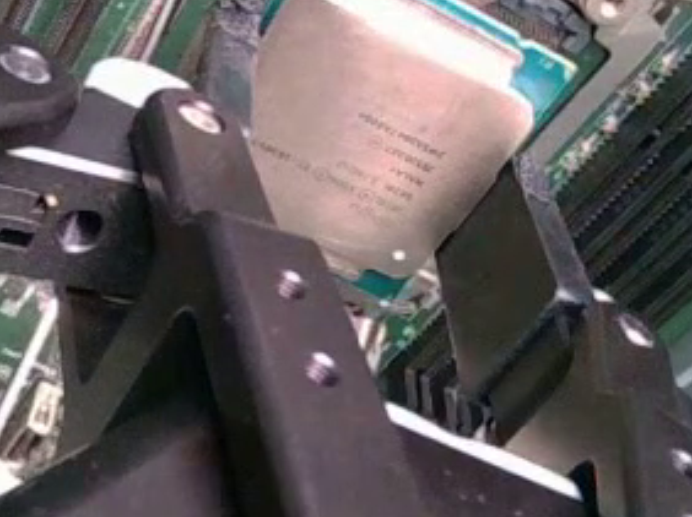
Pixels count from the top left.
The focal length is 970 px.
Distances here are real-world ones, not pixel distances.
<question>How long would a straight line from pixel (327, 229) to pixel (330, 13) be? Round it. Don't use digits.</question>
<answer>Four centimetres</answer>
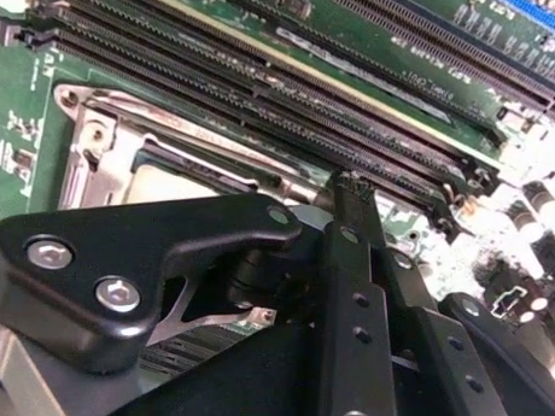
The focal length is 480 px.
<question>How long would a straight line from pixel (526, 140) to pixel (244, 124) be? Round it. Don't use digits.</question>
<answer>Nine centimetres</answer>
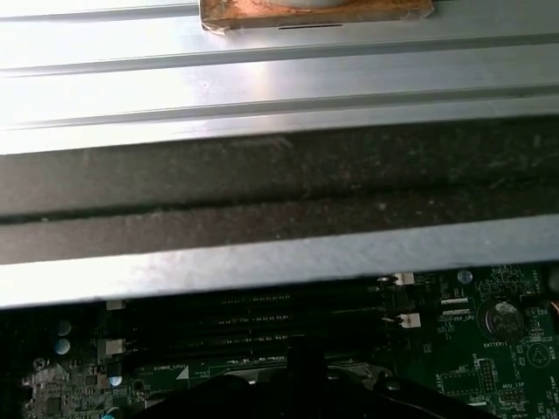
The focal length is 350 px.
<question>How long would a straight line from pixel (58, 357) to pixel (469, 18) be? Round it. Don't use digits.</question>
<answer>Thirty-three centimetres</answer>
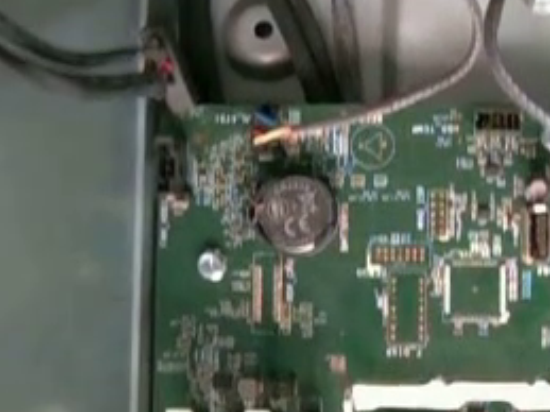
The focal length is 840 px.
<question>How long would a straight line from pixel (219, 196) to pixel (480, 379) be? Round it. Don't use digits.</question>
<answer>Nine centimetres</answer>
